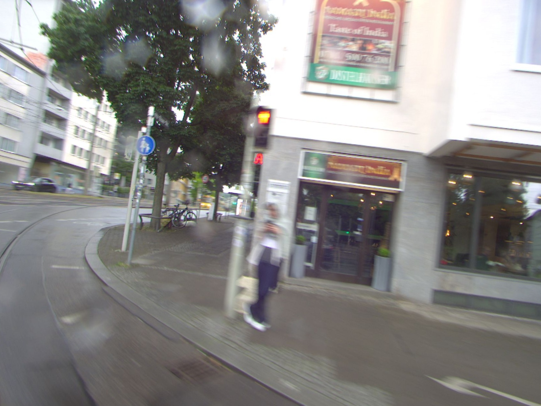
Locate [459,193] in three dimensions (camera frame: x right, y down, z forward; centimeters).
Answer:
(610, -31, 1048)

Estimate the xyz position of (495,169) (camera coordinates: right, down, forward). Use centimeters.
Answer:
(494, -70, 709)

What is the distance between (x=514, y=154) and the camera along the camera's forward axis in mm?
6503

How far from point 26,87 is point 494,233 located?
1989 inches

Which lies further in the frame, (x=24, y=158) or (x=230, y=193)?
(x=24, y=158)

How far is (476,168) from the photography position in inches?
279

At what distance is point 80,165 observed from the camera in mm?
52891

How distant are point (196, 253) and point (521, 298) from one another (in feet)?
26.1

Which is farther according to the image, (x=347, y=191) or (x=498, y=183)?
(x=498, y=183)

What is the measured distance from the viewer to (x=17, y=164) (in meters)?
42.2

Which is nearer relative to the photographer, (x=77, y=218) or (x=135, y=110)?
(x=135, y=110)

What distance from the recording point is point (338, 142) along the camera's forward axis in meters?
7.43

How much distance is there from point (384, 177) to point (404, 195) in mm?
586

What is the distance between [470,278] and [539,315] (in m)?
1.61

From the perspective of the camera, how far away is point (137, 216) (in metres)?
21.3

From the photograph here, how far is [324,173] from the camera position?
7501 mm

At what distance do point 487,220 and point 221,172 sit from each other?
17534 millimetres

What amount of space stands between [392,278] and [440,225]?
4.98 feet

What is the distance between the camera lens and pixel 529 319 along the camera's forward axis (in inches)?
265

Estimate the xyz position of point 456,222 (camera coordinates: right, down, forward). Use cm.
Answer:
(682, 69, 1190)

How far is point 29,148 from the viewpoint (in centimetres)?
4373

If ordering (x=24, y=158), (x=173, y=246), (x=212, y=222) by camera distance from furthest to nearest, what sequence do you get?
(x=24, y=158) > (x=212, y=222) > (x=173, y=246)

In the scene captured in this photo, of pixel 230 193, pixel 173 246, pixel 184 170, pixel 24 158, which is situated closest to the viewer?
pixel 173 246
